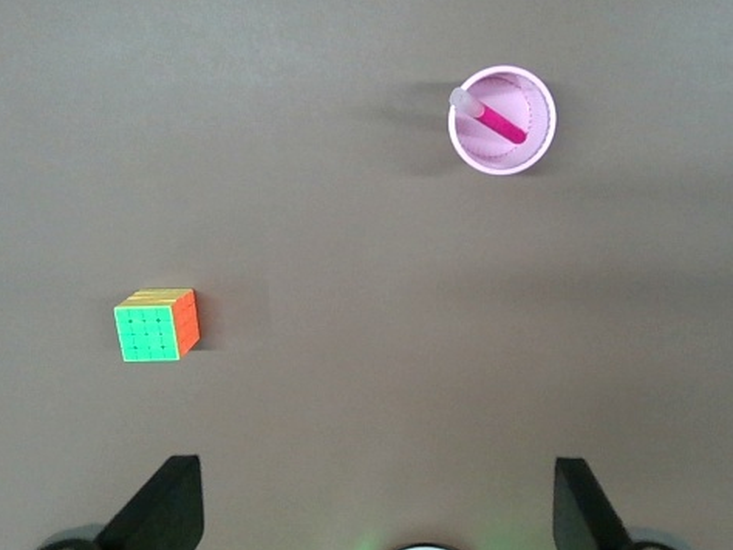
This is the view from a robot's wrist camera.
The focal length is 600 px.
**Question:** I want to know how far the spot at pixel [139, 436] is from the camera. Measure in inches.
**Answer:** ~28.5 in.

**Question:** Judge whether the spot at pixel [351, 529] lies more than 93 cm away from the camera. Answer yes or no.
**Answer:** No.

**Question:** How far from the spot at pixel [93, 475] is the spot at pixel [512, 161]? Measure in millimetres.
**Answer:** ~609 mm.

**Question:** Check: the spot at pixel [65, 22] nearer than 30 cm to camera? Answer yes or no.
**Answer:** No.

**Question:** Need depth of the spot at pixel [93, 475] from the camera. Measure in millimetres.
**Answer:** ~744 mm.

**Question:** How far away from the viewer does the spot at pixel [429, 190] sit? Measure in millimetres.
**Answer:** ~607 mm.

